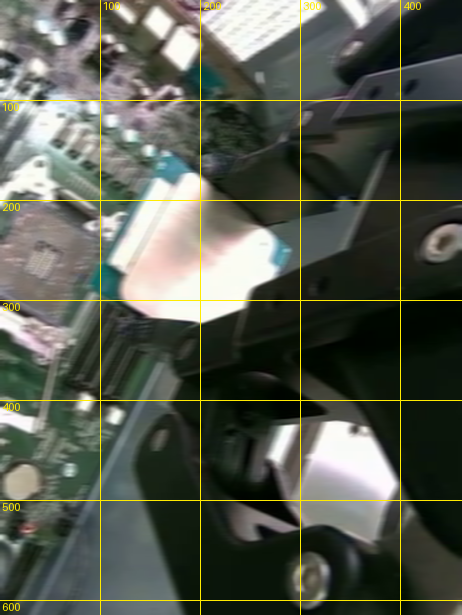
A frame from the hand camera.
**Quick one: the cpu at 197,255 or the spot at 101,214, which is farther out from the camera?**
The spot at 101,214

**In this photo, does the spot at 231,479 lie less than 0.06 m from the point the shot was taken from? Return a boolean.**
False

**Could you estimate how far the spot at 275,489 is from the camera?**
0.099 m

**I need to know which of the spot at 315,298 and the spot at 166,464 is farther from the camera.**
The spot at 166,464

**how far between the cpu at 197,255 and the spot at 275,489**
0.070 m

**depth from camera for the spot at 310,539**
0.065 m

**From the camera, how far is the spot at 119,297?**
0.134 m

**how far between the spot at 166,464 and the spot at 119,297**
0.051 m

